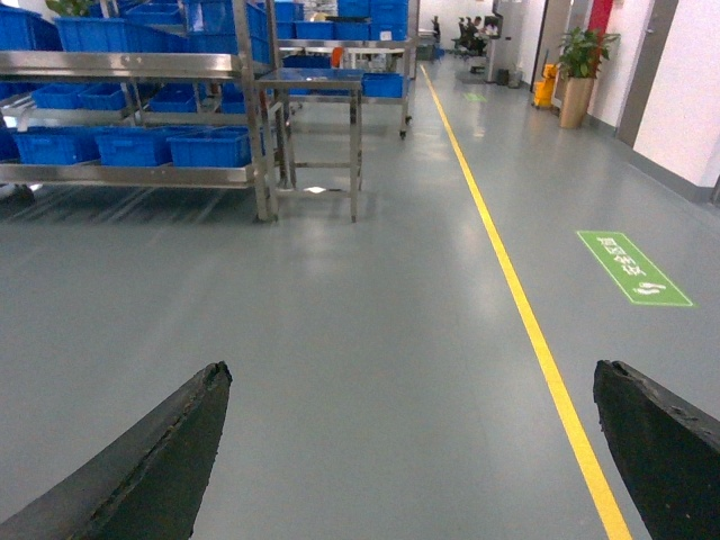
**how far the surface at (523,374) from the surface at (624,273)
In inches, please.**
About 38.9in apart.

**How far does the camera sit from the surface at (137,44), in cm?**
The depth is 221.6cm.

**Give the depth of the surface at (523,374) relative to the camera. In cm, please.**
It's about 156.1cm away.

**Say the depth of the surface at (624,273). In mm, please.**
Depth: 2167mm.

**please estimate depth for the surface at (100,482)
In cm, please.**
It's roughly 6.6cm from the lens.

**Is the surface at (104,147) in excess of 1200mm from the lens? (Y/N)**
Y

